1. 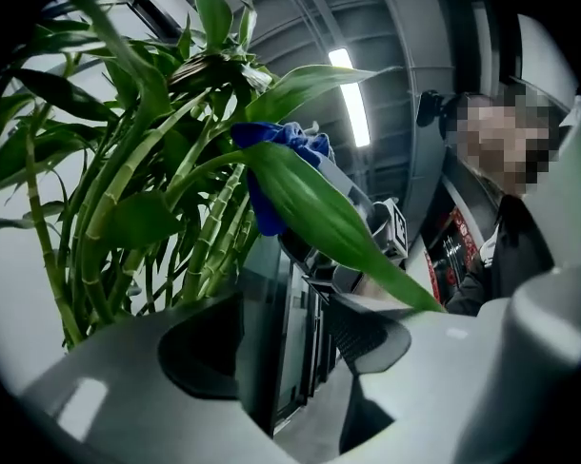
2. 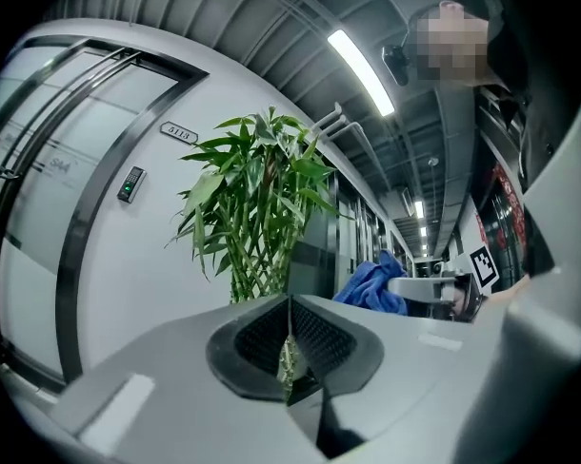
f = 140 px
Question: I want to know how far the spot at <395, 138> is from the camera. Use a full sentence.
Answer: Along the camera's viewing axis, the spot at <395, 138> is 70.8 inches out.

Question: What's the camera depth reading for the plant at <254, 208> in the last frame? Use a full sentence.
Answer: The plant at <254, 208> in the last frame lies at roughly 17.8 inches from the camera.

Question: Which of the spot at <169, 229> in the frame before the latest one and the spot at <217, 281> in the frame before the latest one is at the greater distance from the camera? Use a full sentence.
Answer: Seen from the camera, of the spot at <169, 229> in the frame before the latest one and the spot at <217, 281> in the frame before the latest one the further one is the spot at <217, 281> in the frame before the latest one.

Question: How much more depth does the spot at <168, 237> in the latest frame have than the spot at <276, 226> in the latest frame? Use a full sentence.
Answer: The front-to-back separation from the spot at <276, 226> in the latest frame back to the spot at <168, 237> in the latest frame is 6.1 inches.

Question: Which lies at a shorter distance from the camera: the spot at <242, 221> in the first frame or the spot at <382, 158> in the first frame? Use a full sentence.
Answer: Of the two, the spot at <242, 221> in the first frame and the spot at <382, 158> in the first frame, the one nearest the camera is the spot at <242, 221> in the first frame.

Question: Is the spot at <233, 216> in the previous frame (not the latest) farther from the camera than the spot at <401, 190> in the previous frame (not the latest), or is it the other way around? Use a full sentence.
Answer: Between the spot at <233, 216> in the previous frame (not the latest) and the spot at <401, 190> in the previous frame (not the latest), the more distant from the lens is the spot at <401, 190> in the previous frame (not the latest).

